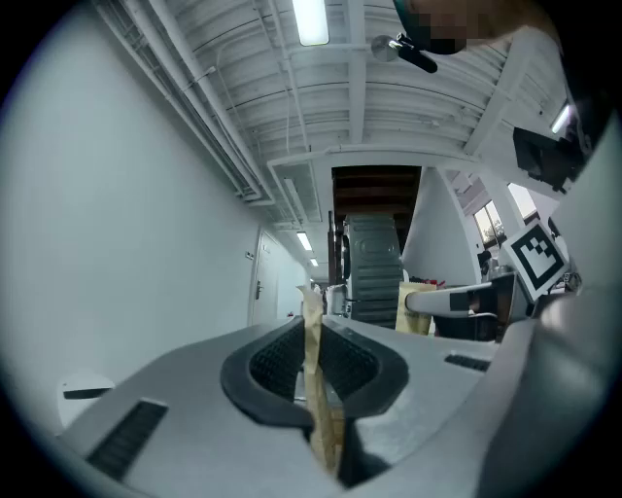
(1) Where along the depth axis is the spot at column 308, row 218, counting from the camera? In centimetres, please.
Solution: 304.0 centimetres.
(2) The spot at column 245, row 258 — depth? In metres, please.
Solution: 2.076 metres.
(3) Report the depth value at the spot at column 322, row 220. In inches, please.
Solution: 111.2 inches.
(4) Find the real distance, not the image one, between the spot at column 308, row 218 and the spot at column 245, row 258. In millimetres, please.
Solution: 1541 millimetres.
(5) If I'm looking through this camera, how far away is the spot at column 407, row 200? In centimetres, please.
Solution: 200.3 centimetres.
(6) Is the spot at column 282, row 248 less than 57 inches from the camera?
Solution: No.
